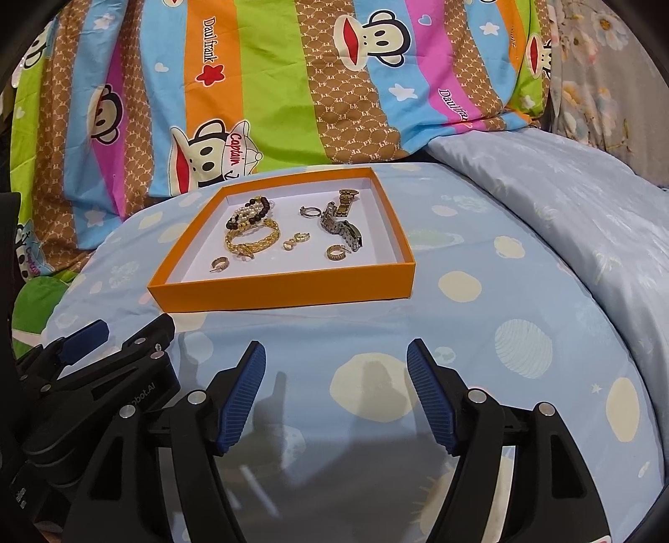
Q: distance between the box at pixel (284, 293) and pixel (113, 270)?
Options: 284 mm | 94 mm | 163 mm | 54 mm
284 mm
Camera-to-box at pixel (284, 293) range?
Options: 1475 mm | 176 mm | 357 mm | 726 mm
176 mm
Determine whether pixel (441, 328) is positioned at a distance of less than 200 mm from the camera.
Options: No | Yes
Yes
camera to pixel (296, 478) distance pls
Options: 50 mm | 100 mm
100 mm
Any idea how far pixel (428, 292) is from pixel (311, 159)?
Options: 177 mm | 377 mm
377 mm
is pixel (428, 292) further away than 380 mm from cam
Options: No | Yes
No
